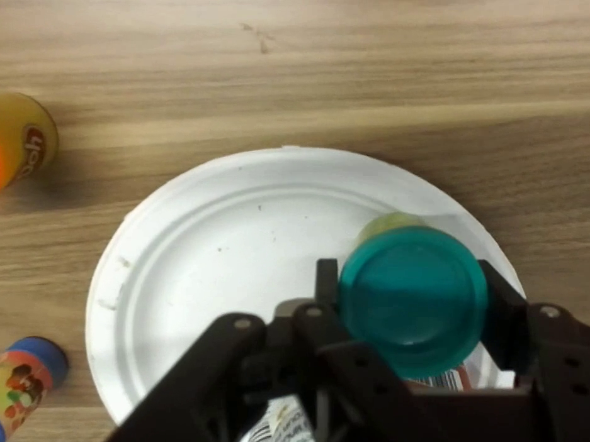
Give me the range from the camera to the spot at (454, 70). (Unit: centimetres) Its depth is about 18.9 centimetres.
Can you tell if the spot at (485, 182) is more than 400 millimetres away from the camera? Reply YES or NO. NO
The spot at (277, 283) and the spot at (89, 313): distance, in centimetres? Around 9.2 centimetres.
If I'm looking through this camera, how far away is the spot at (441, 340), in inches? The camera is 5.7 inches from the spot at (441, 340).
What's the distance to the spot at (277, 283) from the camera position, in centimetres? About 23.1 centimetres from the camera.
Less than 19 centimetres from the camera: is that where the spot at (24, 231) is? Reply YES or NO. NO
